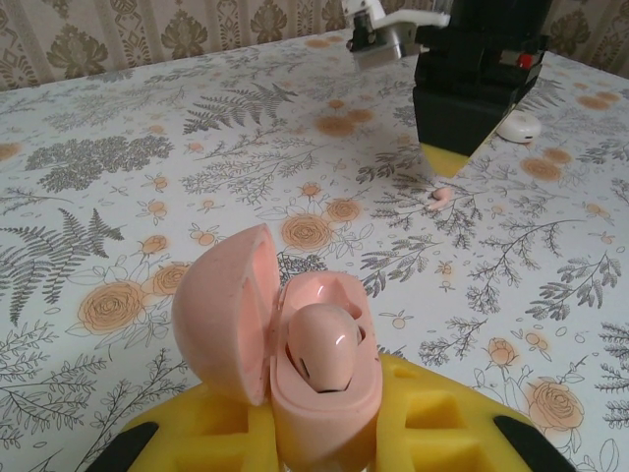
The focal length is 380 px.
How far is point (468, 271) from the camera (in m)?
0.29
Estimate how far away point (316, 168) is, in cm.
37.2
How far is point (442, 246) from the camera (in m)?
0.30
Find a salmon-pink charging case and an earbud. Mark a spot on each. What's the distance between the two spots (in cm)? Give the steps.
Salmon-pink charging case: at (232, 310), depth ≈ 6.3 cm
Earbud: at (324, 333), depth ≈ 6.6 cm
Offset across the image ≈ 1.6 cm
Depth offset = 6.6 - 6.3 = 0.3 cm
Straight-line distance = sqrt(offset across the image^2 + depth offset^2) = sqrt(1.6^2 + 0.3^2) = 1.6 cm
